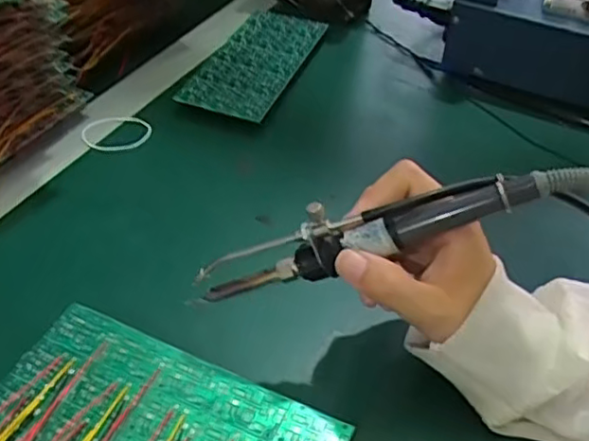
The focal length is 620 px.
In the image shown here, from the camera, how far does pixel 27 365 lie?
331 millimetres

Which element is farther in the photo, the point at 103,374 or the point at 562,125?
the point at 562,125

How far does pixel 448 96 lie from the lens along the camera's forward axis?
555 millimetres

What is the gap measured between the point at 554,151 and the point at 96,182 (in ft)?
1.162

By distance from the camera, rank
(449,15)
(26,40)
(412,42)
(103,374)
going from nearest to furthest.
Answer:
(103,374), (26,40), (449,15), (412,42)

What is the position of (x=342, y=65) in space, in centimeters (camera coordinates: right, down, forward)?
(4.5, -14.6, 59.0)

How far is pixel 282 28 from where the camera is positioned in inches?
23.49

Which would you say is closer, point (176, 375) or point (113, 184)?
point (176, 375)

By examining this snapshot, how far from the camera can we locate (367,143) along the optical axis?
1.703 feet

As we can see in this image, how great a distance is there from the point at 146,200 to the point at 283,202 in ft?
0.321

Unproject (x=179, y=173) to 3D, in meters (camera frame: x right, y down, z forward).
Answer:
(-0.086, -0.035, 0.468)

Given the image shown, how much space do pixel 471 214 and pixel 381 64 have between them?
1.121 ft

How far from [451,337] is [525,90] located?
32.9 cm

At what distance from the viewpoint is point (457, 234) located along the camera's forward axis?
0.963ft

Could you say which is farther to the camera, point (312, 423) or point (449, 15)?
point (449, 15)

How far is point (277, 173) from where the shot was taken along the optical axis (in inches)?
18.64

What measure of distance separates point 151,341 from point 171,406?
4.3 cm

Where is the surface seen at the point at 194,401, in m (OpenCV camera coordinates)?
(-0.051, 0.093, 0.320)

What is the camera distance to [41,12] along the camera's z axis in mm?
430

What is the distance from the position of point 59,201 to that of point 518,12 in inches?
15.41

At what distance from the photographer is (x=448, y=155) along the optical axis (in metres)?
0.522

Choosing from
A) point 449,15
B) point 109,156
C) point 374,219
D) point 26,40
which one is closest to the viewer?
point 374,219

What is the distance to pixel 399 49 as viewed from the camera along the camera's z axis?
1.972 feet
